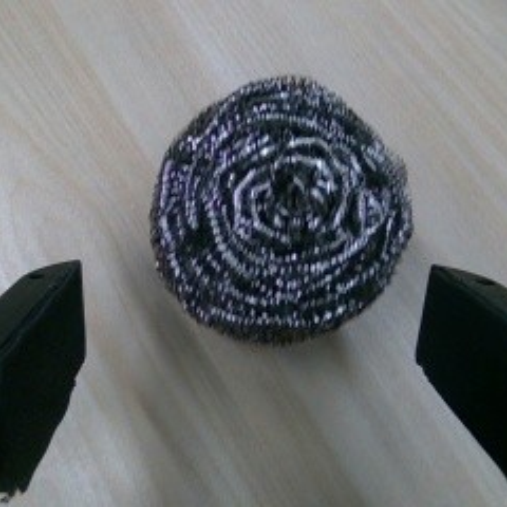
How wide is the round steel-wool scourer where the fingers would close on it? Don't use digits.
Six centimetres.
